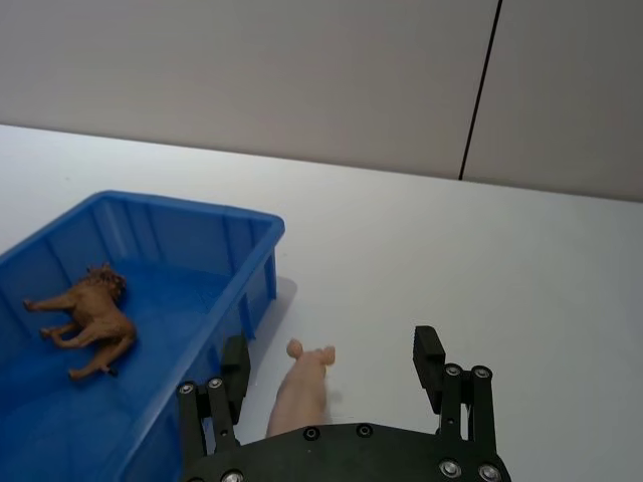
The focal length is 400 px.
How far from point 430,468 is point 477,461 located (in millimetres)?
12

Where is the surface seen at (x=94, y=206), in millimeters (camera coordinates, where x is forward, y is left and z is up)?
(336, 192, 30)

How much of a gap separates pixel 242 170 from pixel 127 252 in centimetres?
21.8

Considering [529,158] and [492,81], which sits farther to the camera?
[529,158]

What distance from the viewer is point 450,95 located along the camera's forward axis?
48.0 centimetres

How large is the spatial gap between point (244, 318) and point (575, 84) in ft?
1.434

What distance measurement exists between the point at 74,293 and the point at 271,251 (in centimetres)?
15.0

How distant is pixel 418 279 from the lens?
1.190ft

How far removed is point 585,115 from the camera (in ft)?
1.478

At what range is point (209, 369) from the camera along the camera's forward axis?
23.3cm

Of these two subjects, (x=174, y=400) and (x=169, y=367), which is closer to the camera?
(x=174, y=400)

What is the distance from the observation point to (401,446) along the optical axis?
0.105 metres

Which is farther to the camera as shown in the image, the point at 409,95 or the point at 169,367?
the point at 409,95

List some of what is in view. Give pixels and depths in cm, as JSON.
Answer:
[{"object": "table", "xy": [482, 262], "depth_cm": 38.2}, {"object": "pig", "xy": [299, 393], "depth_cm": 21.7}, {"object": "box", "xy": [246, 217], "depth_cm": 31.9}]

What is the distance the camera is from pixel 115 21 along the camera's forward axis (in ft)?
1.734

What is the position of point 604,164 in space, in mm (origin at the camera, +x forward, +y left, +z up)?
(475, -345, 94)

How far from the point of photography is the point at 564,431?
0.246 m

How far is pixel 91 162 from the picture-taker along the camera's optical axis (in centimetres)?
55.7
